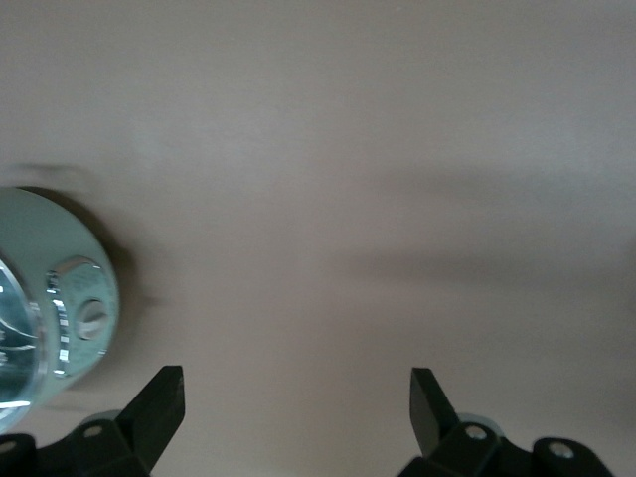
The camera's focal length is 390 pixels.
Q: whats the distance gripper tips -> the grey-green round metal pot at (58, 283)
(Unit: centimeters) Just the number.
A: 30.9
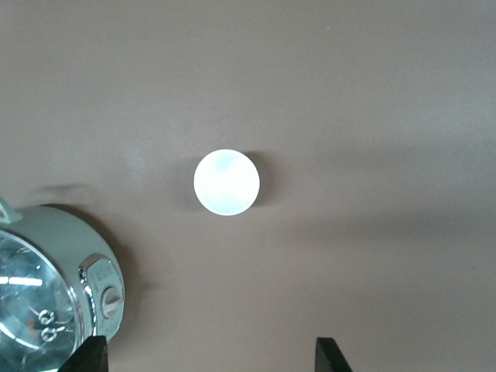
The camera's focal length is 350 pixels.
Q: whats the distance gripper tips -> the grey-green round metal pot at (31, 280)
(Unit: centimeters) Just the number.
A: 42.3
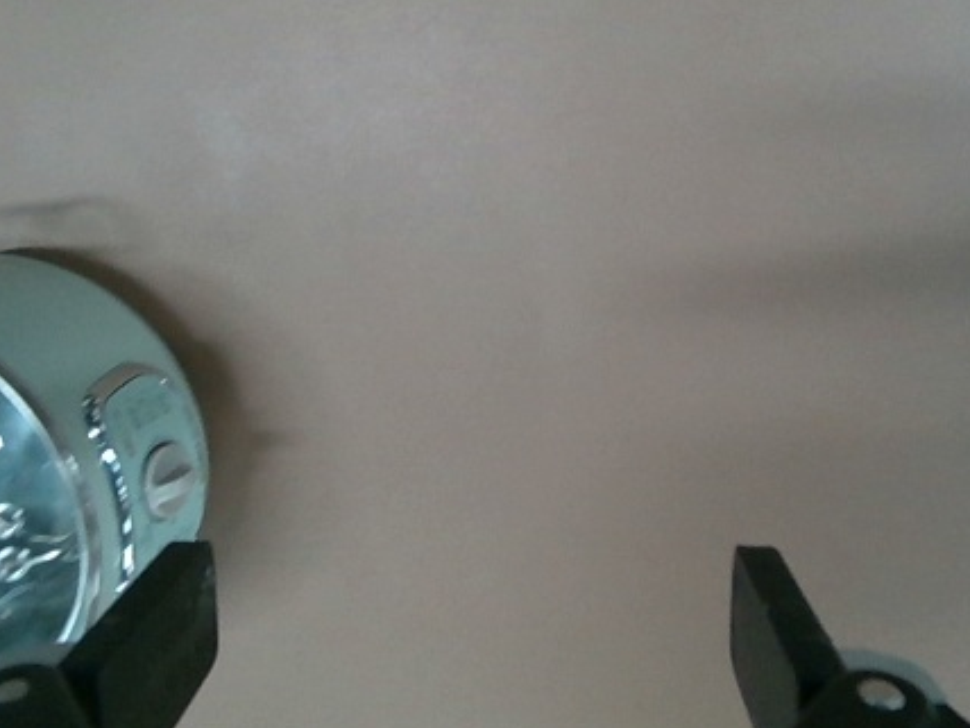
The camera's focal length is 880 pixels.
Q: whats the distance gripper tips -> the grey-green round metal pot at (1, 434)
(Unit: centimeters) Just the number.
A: 44.3
